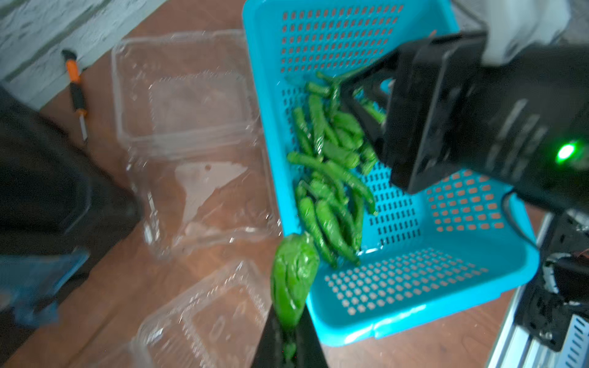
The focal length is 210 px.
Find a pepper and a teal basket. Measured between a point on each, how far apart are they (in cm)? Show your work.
Pepper: pixel (328, 221), depth ≈ 26.0 cm
Teal basket: pixel (444, 254), depth ≈ 26.4 cm
Gap across the image ≈ 15.6 cm
Depth gap = 26.4 - 26.0 = 0.4 cm
Distance = √(gap across the image² + depth gap²) = √(15.6² + 0.4²) = 15.6 cm
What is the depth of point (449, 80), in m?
0.086
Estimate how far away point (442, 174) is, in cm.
11.1
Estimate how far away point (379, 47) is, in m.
0.322
